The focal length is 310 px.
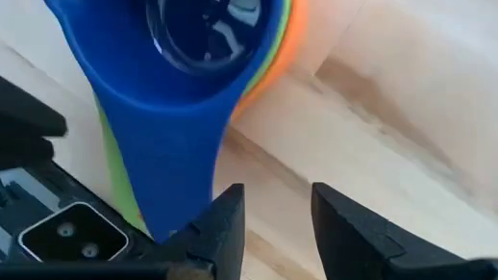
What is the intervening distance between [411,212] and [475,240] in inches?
1.18

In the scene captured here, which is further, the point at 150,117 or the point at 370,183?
the point at 370,183

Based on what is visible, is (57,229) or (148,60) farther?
(57,229)

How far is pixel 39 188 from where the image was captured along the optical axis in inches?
8.07

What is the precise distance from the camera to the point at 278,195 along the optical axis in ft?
0.55

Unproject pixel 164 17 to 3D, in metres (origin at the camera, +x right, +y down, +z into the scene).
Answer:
(-0.040, -0.057, 0.147)

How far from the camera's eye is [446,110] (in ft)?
0.44

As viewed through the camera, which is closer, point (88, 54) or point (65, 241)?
point (88, 54)

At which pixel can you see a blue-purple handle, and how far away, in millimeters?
(167,220), 123 millimeters

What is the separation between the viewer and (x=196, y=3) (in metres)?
0.14

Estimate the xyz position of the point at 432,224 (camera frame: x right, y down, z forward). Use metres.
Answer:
(0.088, 0.040, 0.147)

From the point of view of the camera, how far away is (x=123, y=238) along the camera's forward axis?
18.5 centimetres

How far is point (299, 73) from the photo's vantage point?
14.9 centimetres

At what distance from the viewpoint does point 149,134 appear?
0.356ft

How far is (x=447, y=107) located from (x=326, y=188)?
0.08 m

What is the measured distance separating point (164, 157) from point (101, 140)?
0.10 metres

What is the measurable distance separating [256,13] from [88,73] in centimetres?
7.4

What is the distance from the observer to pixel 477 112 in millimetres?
131
